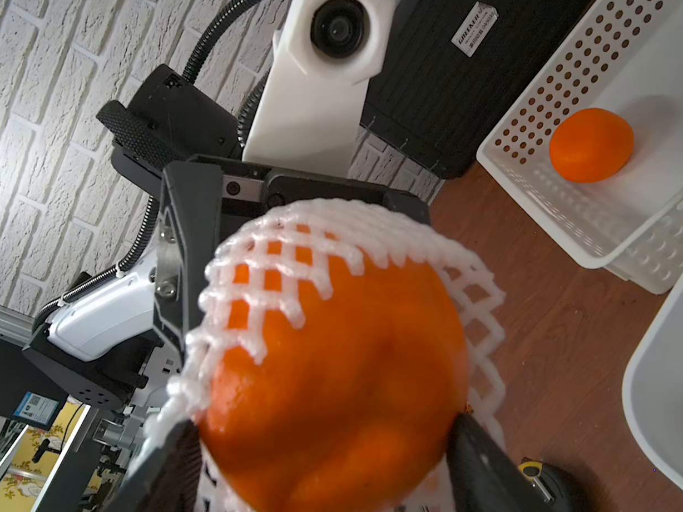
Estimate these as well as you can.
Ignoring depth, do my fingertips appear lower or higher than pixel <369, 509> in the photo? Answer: The fingertips are higher in the photo.
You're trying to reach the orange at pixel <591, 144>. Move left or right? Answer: Right for the orange at pixel <591, 144>.
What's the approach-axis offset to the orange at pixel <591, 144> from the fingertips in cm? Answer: That'd be 31.9 cm.
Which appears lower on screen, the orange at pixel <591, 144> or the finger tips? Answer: In the image, the finger tips appear lower than the orange at pixel <591, 144>.
